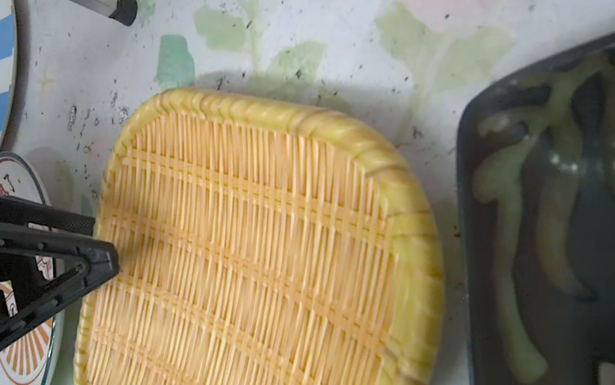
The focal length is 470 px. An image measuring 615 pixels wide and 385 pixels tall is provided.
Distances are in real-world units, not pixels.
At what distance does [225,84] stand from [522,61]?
0.457ft

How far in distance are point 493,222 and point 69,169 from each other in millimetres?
302

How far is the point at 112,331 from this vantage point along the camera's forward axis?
26.4 centimetres

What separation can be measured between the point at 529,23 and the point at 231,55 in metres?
0.138

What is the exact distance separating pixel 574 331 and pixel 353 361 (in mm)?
74

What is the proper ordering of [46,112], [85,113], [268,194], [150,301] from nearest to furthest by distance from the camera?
1. [268,194]
2. [150,301]
3. [85,113]
4. [46,112]

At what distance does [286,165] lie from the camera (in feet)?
0.612

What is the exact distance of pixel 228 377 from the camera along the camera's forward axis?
209 mm

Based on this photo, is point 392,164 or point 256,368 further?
point 256,368

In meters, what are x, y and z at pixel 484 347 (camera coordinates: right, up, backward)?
(0.052, -0.042, -0.135)

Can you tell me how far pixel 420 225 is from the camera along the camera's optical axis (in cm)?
14.6

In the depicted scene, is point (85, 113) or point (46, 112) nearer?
point (85, 113)

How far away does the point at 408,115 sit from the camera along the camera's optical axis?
17.4 cm

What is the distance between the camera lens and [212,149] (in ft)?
0.706

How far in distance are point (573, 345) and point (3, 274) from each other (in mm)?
228

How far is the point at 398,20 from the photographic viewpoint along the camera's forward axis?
0.180m

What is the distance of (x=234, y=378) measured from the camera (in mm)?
206

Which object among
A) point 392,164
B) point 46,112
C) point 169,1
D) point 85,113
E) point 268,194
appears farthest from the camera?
point 46,112

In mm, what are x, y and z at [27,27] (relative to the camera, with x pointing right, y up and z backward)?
(-238, 129, -399)

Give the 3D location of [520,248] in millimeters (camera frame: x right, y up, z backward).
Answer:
(60, -15, -132)

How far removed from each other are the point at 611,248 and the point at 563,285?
1.5 cm

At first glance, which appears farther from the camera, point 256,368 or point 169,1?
point 169,1

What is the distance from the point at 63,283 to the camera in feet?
0.720
